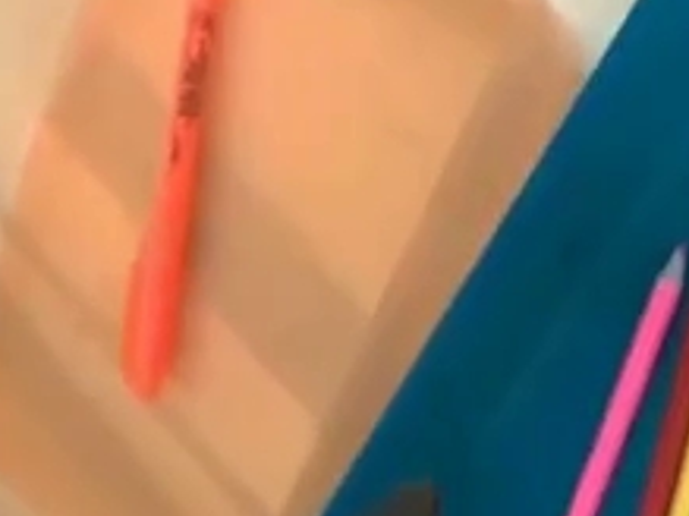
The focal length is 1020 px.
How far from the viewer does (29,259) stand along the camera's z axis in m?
0.380

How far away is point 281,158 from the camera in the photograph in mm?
326

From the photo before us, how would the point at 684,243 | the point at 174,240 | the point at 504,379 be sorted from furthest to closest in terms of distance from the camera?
the point at 174,240
the point at 504,379
the point at 684,243

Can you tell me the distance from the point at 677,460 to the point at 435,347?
0.080m

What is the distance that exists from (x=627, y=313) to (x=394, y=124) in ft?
0.292

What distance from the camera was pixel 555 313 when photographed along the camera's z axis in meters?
0.275

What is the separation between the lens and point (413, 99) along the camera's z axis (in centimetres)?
30.1

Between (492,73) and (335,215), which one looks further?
(335,215)

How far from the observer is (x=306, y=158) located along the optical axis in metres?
0.321

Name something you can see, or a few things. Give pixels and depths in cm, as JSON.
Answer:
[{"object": "orange pen", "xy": [171, 180], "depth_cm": 33.8}]

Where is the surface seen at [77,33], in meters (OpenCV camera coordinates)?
(-0.086, -0.074, 0.365)

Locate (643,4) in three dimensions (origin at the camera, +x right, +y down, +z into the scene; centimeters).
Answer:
(6.0, -5.1, 20.2)

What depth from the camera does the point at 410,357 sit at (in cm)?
30.5

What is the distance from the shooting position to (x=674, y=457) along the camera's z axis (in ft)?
0.847

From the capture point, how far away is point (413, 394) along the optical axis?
9.40 inches

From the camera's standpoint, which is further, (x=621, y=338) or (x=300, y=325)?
(x=300, y=325)

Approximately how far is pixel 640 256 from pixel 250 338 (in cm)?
13.1

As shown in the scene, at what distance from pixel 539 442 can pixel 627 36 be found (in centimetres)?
12.4
